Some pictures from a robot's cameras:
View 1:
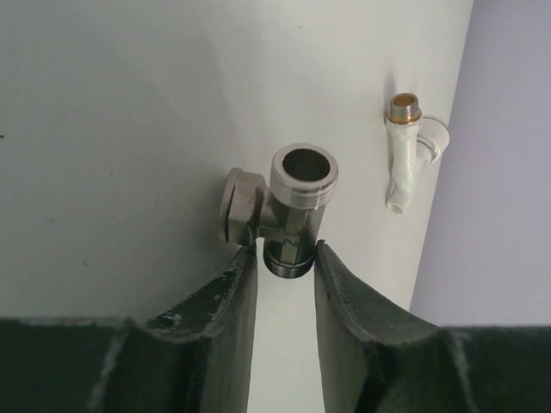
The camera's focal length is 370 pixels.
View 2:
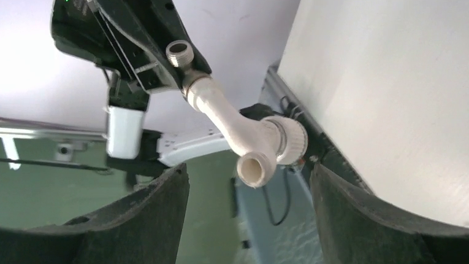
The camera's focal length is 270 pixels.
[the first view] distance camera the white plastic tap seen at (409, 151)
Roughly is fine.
I'd say 298 mm.
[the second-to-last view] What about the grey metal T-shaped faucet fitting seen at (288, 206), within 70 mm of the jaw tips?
Yes.
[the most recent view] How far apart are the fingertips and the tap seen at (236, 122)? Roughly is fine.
My estimate: 30 mm.
